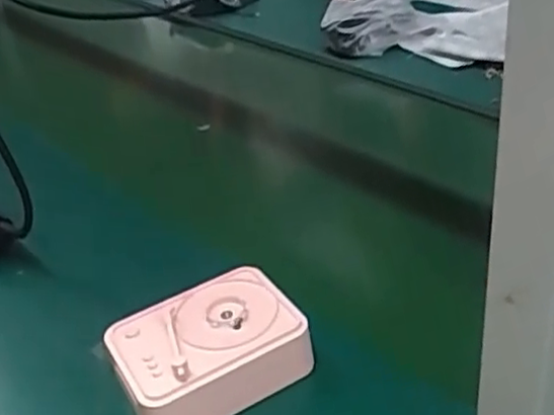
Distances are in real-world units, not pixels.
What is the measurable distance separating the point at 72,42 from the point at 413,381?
87.9 cm

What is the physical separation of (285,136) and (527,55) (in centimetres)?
56.2

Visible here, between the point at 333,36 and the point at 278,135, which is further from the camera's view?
the point at 333,36

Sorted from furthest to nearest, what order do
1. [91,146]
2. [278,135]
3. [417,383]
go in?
[91,146], [278,135], [417,383]

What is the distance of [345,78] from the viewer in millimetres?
1014

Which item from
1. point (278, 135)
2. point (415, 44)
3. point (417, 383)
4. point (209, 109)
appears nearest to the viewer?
point (417, 383)

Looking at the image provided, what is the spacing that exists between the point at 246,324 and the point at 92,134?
79.7 centimetres

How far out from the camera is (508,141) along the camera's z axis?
30.8 cm

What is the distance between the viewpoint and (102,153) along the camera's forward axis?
1.192 m

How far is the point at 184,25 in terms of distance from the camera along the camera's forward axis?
1.201m

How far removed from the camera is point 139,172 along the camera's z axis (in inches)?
44.13

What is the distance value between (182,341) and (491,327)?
221 mm

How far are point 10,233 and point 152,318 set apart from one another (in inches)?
8.47

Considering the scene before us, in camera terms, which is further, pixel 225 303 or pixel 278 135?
pixel 278 135

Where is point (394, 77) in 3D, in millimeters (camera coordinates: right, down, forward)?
(169, -187, 1001)

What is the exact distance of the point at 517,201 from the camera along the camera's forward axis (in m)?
0.320

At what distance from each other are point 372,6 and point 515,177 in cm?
75.2

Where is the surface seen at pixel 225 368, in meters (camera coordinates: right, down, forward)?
(-0.034, 0.106, 0.470)

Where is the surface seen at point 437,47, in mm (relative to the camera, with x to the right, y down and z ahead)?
(239, -240, 1038)

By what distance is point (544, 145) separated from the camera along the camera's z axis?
0.294 metres

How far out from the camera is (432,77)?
3.255 ft

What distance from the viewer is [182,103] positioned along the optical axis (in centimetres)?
97.7

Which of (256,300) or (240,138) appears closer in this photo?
(256,300)
